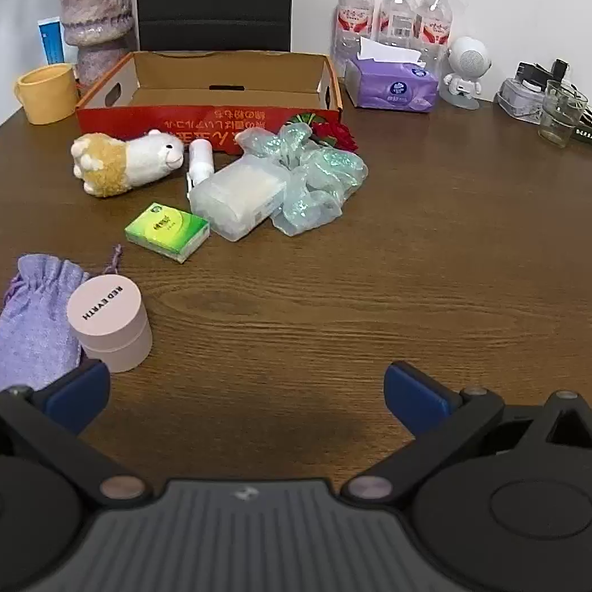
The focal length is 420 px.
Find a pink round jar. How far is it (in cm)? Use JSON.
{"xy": [110, 326], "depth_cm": 27.1}
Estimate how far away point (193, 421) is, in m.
0.275
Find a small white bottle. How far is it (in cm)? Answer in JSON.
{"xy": [200, 159], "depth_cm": 46.3}
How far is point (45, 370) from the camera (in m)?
0.279
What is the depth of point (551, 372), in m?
0.290
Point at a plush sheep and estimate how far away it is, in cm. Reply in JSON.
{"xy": [126, 159], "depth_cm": 43.2}
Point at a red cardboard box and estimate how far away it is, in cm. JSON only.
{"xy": [191, 122], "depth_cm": 48.3}
